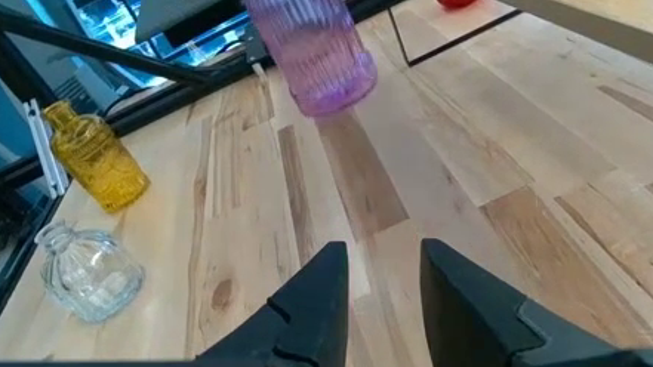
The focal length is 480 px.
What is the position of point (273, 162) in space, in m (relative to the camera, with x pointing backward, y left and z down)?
(-0.497, 0.054, -0.022)

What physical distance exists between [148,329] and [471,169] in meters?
0.276

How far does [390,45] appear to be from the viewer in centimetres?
60.9

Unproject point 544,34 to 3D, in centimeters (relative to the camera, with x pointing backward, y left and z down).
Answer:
(-47.0, -21.8, -14.9)

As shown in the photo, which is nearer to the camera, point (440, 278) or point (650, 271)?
point (440, 278)

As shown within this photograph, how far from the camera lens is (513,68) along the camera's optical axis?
446 millimetres

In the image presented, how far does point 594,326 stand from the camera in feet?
0.766

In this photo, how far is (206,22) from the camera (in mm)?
1052

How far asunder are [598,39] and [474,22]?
1.353 ft

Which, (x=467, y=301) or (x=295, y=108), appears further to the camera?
(x=295, y=108)

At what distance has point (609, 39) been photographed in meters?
0.170

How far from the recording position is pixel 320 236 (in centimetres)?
37.5

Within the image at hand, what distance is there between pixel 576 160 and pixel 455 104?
14.0 centimetres

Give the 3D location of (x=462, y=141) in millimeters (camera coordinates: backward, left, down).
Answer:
(-392, -112, -35)

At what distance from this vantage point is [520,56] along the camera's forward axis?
1.499ft

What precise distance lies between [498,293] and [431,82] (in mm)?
439

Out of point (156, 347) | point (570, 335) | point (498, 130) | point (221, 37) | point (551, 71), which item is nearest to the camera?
point (570, 335)

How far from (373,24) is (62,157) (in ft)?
1.449

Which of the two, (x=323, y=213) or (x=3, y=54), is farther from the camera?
(x=3, y=54)

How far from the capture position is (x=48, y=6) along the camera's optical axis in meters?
1.751

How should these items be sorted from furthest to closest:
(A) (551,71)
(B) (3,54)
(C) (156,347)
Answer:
(B) (3,54) > (A) (551,71) > (C) (156,347)

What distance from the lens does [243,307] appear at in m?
0.349

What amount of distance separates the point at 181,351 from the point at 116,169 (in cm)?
27.9
